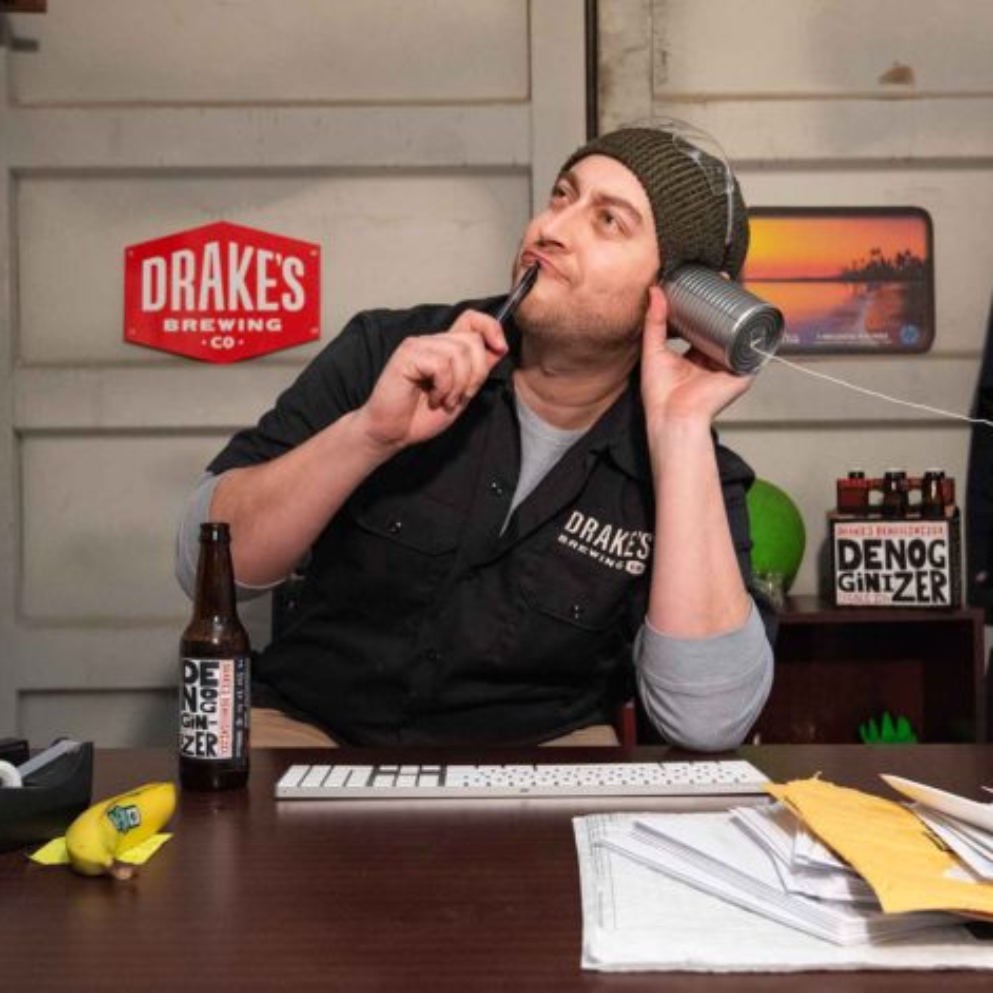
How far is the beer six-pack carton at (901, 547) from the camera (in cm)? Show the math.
Edge pixels: (892, 469), (892, 608)
Real size: about 25.0 cm
Apparent size = 608 - 469 = 139 px
Focal length: about 1420 px
Depth = focal length * real size / apparent size = 1420 * 25.0 / 139 = 255.4 cm
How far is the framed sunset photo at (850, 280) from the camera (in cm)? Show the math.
Edge pixels: (743, 279), (934, 279)
Real size: about 38.4 cm
Apparent size = 934 - 743 = 191 px
Depth = focal length * real size / apparent size = 1420 * 38.4 / 191 = 285.5 cm
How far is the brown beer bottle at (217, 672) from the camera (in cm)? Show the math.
Edge pixels: (217, 522), (212, 791)
Real size: about 22.4 cm
Apparent size = sqrt((217 - 212)^2 + (791 - 522)^2) = 269 px
Depth = focal length * real size / apparent size = 1420 * 22.4 / 269 = 118.2 cm
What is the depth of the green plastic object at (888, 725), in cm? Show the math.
Edge pixels: (858, 730), (917, 730)
Real size: about 11.5 cm
Apparent size = 917 - 858 = 59 px
Depth = focal length * real size / apparent size = 1420 * 11.5 / 59 = 276.8 cm
